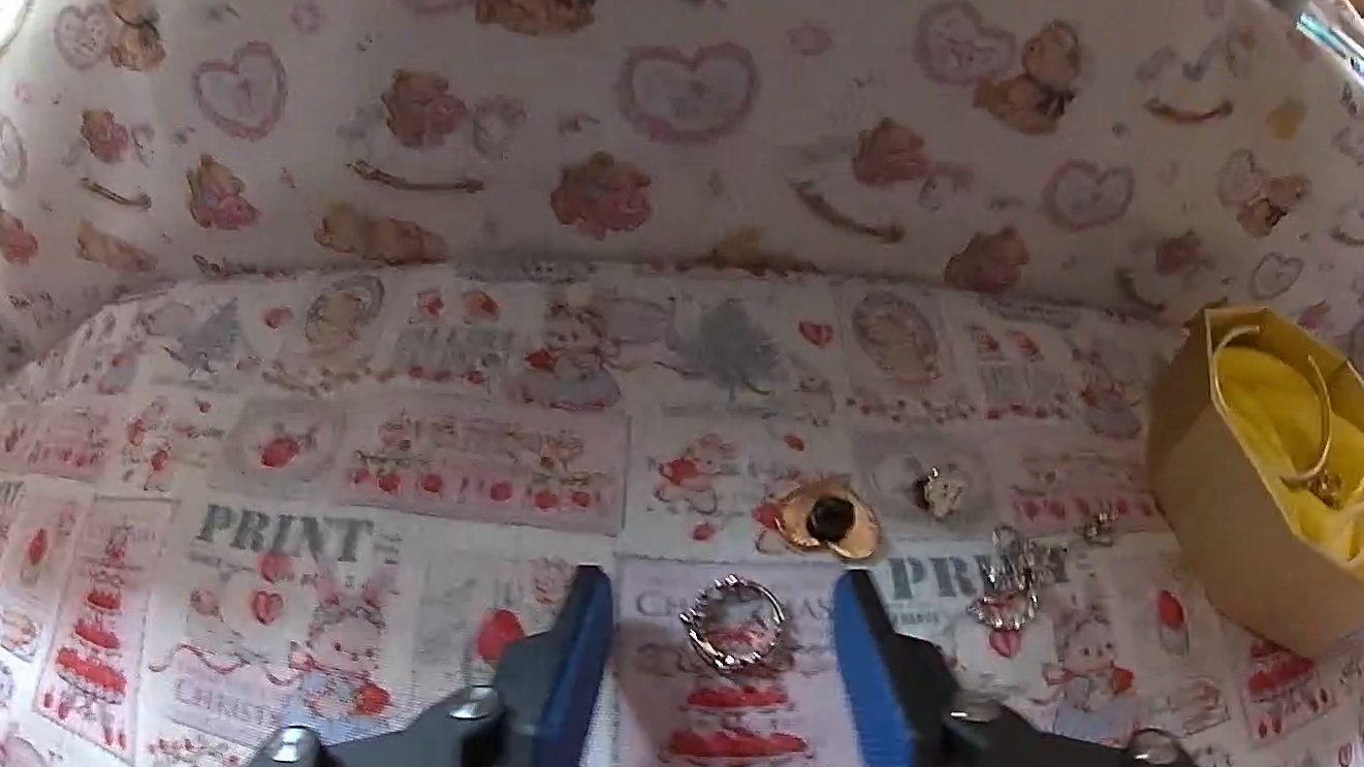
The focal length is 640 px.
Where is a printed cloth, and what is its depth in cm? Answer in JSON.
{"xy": [252, 506], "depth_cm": 12.9}
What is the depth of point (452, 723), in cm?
7.1
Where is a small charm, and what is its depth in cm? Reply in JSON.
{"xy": [733, 645], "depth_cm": 13.0}
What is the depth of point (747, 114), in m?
0.156
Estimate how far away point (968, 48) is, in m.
0.136
